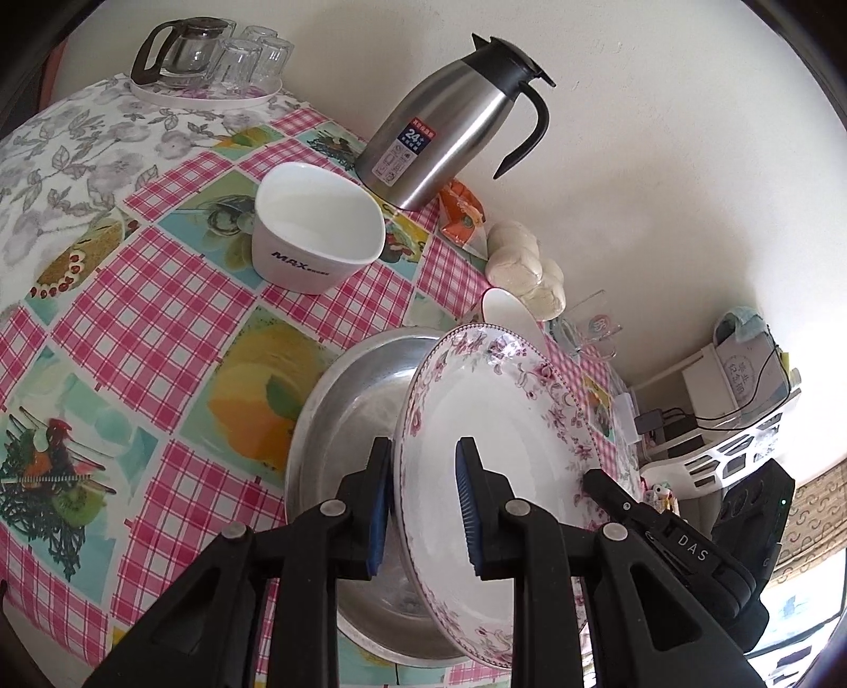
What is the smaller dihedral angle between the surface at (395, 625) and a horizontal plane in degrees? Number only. 37
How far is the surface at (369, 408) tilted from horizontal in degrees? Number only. 5
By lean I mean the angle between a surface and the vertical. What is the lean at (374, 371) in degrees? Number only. 41
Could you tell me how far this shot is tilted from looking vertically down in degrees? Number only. 49
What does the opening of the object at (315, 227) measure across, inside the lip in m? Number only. 0.104
